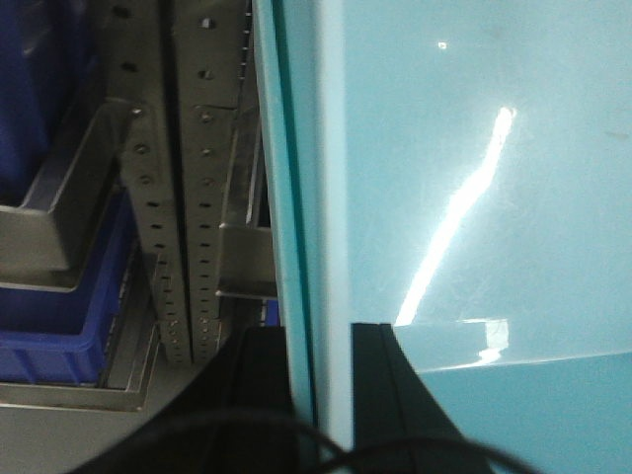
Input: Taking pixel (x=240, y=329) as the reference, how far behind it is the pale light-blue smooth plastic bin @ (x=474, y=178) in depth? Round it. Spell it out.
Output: Nine centimetres
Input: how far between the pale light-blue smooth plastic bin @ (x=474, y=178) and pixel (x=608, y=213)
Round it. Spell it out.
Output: Seven centimetres
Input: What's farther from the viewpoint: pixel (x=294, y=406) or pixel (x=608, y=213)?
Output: Pixel (x=608, y=213)
